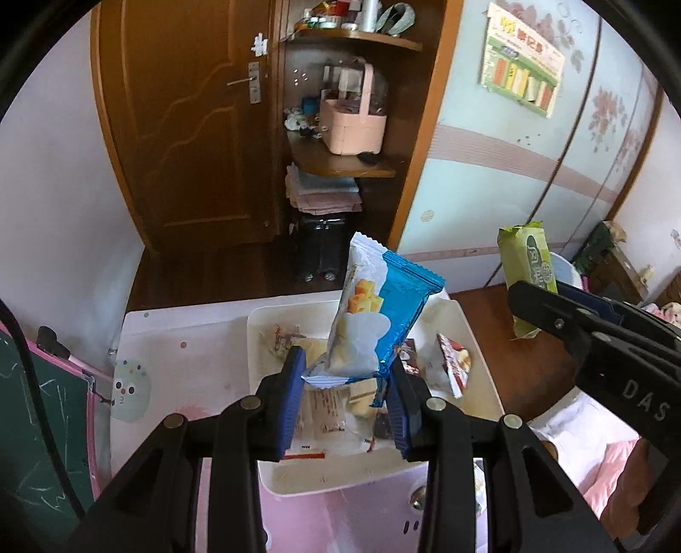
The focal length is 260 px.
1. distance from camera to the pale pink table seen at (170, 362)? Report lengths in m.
Around 0.36 meters.
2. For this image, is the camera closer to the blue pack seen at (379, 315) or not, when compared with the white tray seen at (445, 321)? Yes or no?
Yes.
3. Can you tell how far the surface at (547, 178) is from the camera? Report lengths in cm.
Around 80 centimeters.
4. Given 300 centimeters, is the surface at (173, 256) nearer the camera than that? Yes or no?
Yes.
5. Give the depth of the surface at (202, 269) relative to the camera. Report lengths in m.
Around 1.29 meters.
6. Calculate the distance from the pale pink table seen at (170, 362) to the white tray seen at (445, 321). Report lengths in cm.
Around 46 centimeters.
